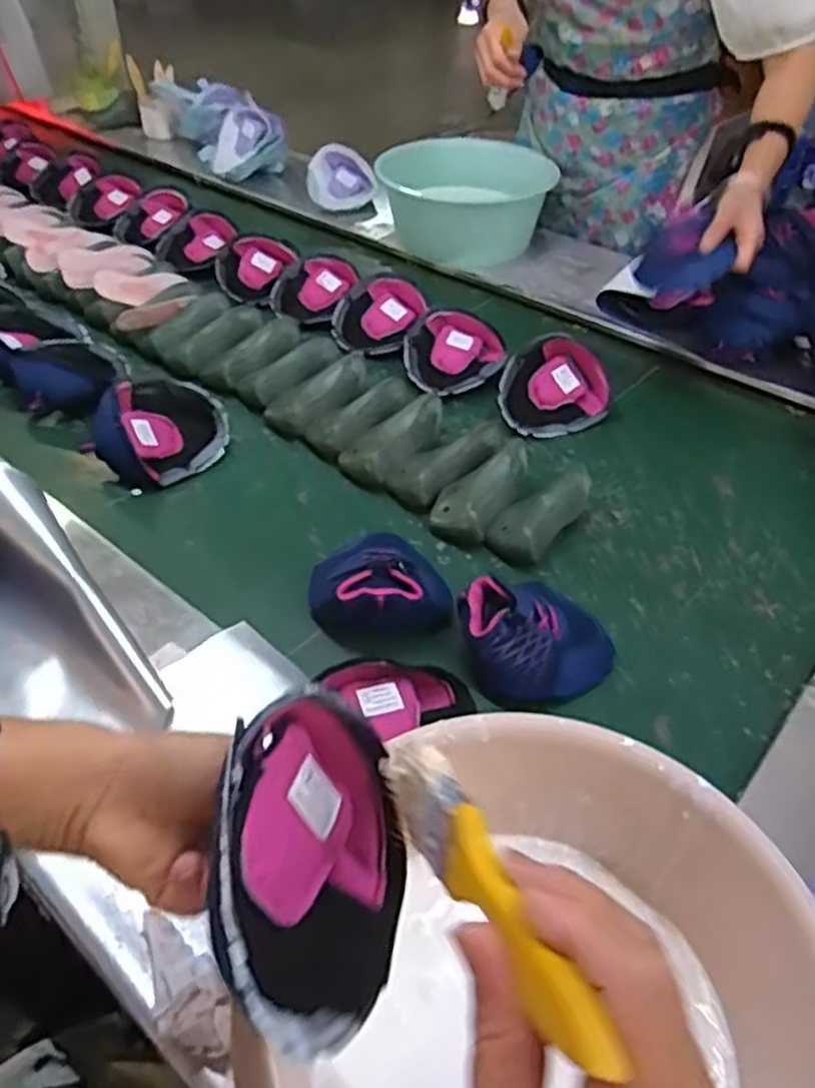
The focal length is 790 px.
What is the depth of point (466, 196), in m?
1.397
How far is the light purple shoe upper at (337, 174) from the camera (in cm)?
158.3
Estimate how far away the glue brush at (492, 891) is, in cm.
26.6
